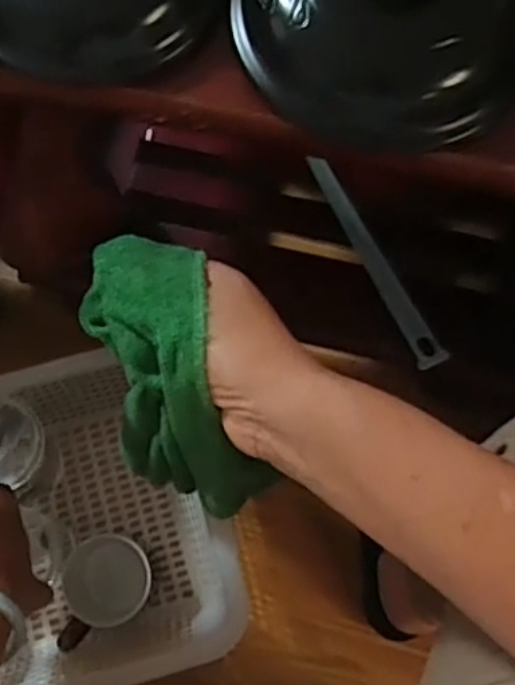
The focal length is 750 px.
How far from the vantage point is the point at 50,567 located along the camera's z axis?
0.655 metres

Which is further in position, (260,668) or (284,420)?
(260,668)

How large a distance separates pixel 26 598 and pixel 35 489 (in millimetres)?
222

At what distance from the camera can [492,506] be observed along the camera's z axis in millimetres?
317

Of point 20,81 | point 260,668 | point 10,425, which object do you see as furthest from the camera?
point 260,668

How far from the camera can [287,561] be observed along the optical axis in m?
0.781

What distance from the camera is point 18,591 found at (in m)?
0.563

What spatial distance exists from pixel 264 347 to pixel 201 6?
165mm

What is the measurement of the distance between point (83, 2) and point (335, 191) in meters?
0.370

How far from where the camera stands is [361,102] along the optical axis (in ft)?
1.175

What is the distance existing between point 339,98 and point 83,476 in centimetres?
55.6

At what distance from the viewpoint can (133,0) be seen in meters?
0.355

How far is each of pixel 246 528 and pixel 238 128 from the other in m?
0.525

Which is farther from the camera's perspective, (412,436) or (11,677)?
(11,677)

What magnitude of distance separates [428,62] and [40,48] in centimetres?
18.4

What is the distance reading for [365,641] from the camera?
75.6cm

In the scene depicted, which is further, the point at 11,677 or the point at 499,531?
the point at 11,677

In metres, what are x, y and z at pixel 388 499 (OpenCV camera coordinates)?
(0.056, 0.068, 0.328)

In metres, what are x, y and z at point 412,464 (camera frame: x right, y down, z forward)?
(0.065, 0.052, 0.322)

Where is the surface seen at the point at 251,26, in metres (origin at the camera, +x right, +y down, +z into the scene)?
(-0.003, -0.143, 0.343)

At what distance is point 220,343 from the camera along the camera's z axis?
0.338m

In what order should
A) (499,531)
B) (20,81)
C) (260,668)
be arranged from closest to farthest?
(499,531) < (20,81) < (260,668)

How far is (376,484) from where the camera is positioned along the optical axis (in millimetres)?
329
